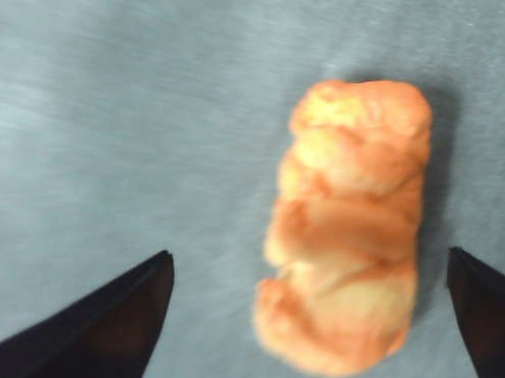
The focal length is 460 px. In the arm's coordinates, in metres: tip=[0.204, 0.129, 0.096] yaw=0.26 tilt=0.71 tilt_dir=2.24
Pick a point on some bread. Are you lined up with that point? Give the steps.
Bread: at (346, 222)
Where the gripper would land, going straight down: (348, 268)
Gap right in the image ≈ 0.000 m
Gap up in the image ≈ 0.016 m
Image right, in the arm's axes = (cos(yaw), sin(yaw)) = (cos(0.26), sin(0.26)) = (0.966, 0.257)
Image up, in the arm's axes = (-sin(yaw), cos(yaw)) = (-0.257, 0.966)
Move = gap right × image right + gap up × image up = 0.000 × (0.966, 0.257) + 0.016 × (-0.257, 0.966) = (-0.004, 0.015) m
New position = tip + move = (0.204, 0.129) + (-0.004, 0.015) = (0.200, 0.144) m
Distance to move = √((-0.004)² + 0.015²) = 0.016 m
Lined up (within 0.02 m)? 0.016 < 0.02, so yes
